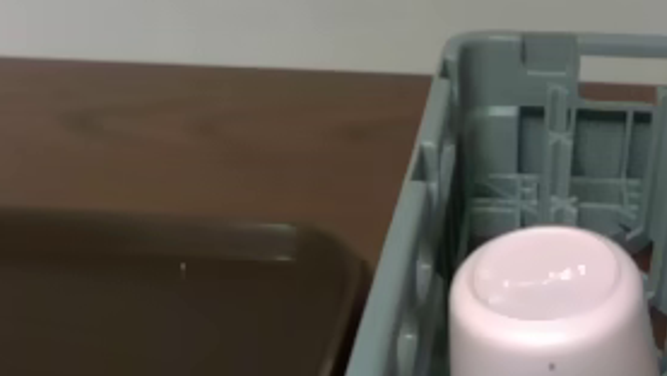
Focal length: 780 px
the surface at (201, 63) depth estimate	67.0 cm
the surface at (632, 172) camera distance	42.7 cm
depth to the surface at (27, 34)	69.9 cm
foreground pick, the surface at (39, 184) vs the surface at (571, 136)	the surface at (571, 136)
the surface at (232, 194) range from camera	48.8 cm
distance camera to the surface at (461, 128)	39.4 cm
